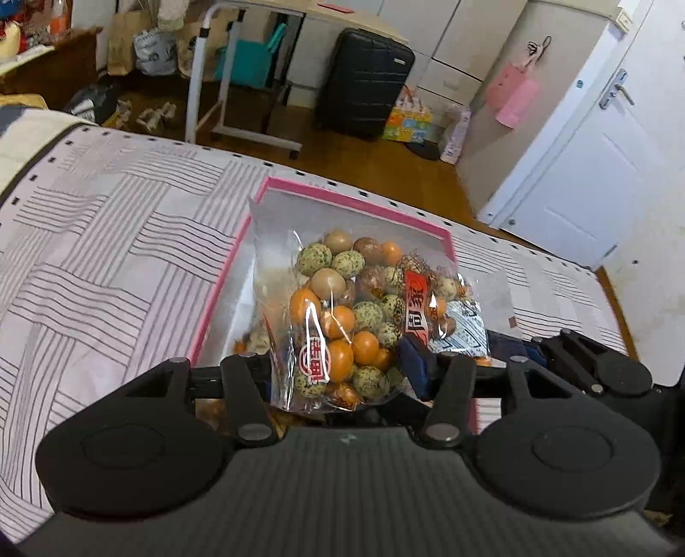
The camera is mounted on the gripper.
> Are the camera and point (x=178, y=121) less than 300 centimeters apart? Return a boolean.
True
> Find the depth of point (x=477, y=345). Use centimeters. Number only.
18.4
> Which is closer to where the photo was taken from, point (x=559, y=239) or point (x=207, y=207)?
point (x=207, y=207)
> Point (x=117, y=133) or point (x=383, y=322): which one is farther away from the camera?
point (x=117, y=133)
